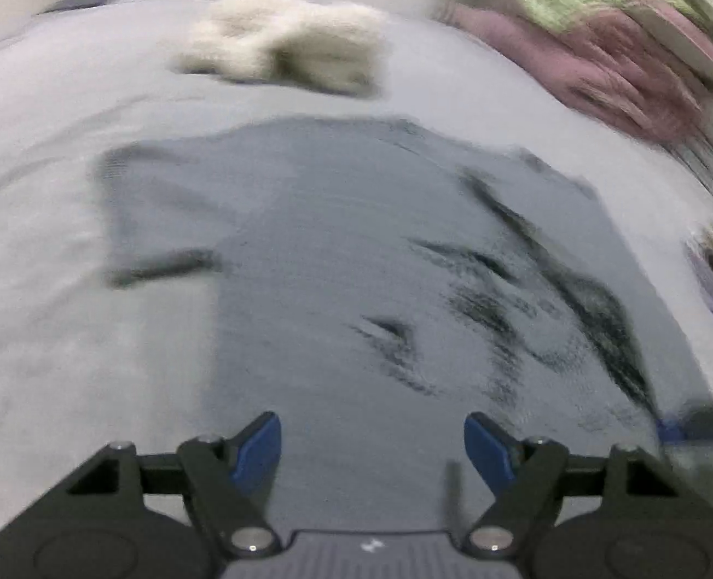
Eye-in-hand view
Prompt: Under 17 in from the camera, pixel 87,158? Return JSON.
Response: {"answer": true}

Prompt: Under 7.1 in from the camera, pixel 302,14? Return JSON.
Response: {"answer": false}

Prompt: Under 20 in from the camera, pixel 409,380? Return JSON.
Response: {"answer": true}

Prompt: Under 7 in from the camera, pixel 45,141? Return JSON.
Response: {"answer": false}

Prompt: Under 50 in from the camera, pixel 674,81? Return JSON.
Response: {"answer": true}

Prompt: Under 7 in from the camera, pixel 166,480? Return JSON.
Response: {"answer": true}

